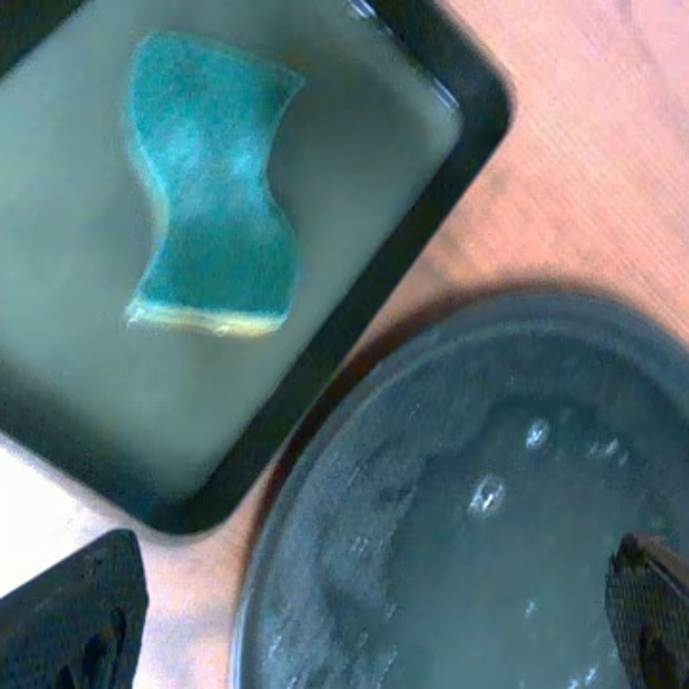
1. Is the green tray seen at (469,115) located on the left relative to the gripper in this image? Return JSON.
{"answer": false}
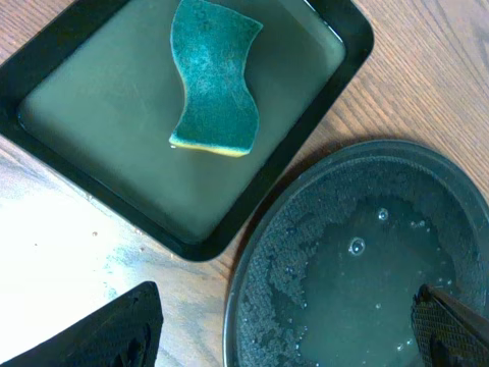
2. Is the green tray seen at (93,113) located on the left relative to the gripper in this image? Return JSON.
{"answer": true}
